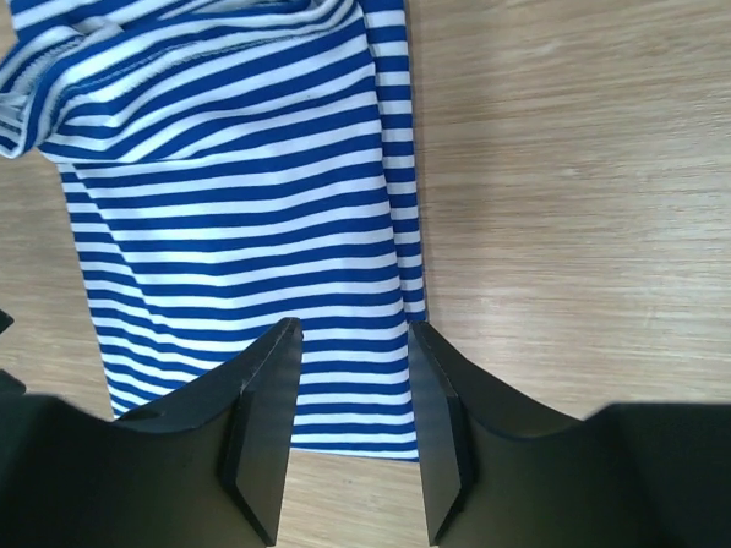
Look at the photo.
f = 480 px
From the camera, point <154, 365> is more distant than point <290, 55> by 6.4 centimetres.
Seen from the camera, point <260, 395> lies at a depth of 8.8 centimetres.
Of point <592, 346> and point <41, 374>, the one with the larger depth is point <41, 374>.
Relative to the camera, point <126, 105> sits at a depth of 17.2 centimetres.
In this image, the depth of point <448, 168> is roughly 18.0 centimetres.
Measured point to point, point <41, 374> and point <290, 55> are 28.1 centimetres apart.
